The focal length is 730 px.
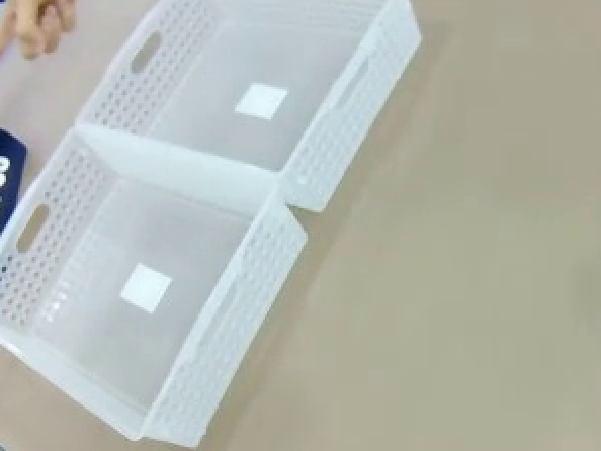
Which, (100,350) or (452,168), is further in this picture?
(100,350)

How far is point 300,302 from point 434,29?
10.94 inches

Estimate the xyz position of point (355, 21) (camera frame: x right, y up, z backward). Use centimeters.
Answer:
(4.7, 19.2, -67.3)

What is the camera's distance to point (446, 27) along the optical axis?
2.106ft

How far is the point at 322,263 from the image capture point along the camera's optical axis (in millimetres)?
578

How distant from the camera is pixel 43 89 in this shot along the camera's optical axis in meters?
0.947

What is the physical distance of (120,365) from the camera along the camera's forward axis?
0.631 meters

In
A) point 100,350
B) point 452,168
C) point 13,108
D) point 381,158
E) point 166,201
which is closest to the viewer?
point 452,168

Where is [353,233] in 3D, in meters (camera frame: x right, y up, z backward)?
(0.041, -0.006, -0.578)

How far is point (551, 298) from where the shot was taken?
47.2 cm

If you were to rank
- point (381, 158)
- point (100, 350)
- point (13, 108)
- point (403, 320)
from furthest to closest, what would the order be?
1. point (13, 108)
2. point (100, 350)
3. point (381, 158)
4. point (403, 320)

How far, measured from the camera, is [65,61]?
95.3cm

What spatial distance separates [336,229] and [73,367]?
0.911 ft

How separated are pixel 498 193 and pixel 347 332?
0.153 metres

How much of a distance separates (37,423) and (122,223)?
0.690 feet

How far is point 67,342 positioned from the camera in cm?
68.0

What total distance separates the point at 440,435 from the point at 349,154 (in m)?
0.250

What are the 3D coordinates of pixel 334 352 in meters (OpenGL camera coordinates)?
(0.024, -0.093, -0.534)

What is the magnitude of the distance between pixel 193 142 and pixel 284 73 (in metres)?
0.112

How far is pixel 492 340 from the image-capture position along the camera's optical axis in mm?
479

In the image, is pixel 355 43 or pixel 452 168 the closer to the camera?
pixel 452 168

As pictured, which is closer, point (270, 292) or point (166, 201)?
point (270, 292)

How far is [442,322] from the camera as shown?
50.3 cm
